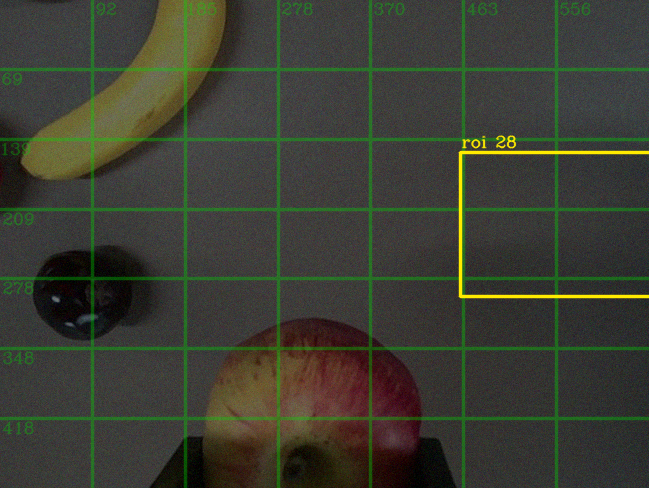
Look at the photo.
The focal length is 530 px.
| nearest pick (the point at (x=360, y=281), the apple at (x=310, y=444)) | the apple at (x=310, y=444) |
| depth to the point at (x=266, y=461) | 137 millimetres |
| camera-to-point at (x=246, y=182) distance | 370 millimetres |
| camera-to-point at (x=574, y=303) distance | 363 millimetres |
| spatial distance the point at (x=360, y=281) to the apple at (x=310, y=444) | 240 millimetres |
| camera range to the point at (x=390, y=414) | 141 millimetres |
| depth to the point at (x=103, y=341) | 409 millimetres |
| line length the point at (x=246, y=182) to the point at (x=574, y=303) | 244 millimetres |
